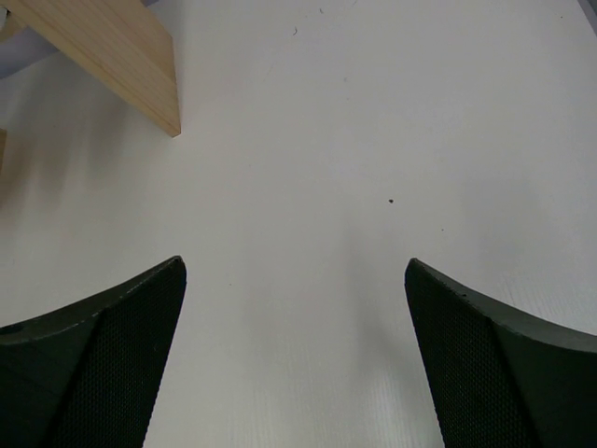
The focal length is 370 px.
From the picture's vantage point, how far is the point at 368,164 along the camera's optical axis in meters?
0.383

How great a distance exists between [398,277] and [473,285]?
0.207 ft

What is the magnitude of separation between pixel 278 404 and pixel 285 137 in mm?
287

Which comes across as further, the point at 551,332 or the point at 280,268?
the point at 280,268

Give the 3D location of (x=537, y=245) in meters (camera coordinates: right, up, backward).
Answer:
(0.200, -0.018, -0.304)

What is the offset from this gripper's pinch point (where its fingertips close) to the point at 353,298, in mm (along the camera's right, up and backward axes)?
(53, -53, -196)

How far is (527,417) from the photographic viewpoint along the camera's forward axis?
2.80 inches

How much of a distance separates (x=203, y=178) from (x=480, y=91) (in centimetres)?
32.7

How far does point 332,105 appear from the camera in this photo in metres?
0.423

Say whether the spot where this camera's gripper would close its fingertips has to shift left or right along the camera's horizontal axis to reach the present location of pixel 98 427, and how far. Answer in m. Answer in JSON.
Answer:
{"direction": "left", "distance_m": 0.046}

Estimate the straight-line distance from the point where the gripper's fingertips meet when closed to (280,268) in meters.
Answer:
0.236

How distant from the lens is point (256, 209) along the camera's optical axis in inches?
16.39

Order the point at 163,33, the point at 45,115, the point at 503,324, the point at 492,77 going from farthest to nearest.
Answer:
the point at 45,115 → the point at 163,33 → the point at 492,77 → the point at 503,324

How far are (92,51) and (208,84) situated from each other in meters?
0.161

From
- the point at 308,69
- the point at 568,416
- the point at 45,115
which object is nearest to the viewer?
the point at 568,416

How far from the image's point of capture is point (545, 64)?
0.349 m

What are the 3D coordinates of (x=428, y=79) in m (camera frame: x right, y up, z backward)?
(0.138, 0.154, -0.389)

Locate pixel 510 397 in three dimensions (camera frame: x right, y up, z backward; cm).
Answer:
(4.4, -3.6, -7.6)

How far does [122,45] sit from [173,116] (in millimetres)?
100

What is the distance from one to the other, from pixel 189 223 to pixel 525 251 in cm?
35.4

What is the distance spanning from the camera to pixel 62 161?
581 millimetres

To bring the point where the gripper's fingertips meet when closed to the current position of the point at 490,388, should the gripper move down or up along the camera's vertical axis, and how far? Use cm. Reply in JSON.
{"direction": "down", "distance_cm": 2.0}

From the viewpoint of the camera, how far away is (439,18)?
1.343ft

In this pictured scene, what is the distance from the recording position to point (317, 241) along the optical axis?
37.7cm

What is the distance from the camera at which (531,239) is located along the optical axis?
0.307m

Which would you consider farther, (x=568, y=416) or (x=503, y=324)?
(x=503, y=324)
